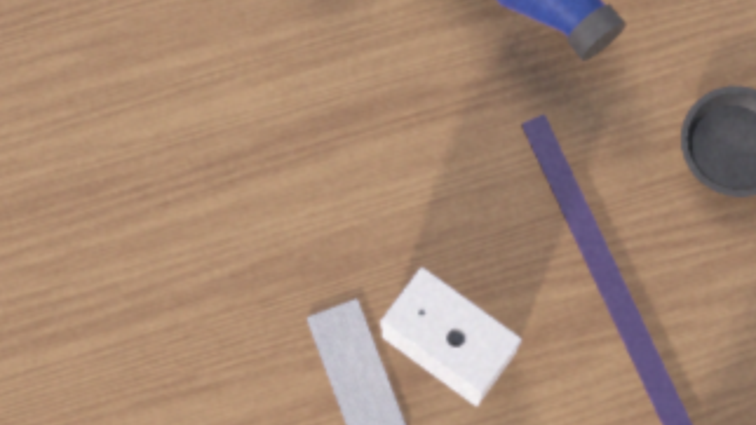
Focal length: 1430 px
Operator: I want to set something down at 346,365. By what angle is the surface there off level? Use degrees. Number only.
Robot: 0
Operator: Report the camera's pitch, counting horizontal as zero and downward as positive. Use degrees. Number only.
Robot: 75
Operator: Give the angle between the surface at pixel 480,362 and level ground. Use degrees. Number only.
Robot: 1
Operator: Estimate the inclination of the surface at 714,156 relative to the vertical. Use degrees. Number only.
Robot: 90
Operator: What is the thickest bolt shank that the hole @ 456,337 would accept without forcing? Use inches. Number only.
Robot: 0.4
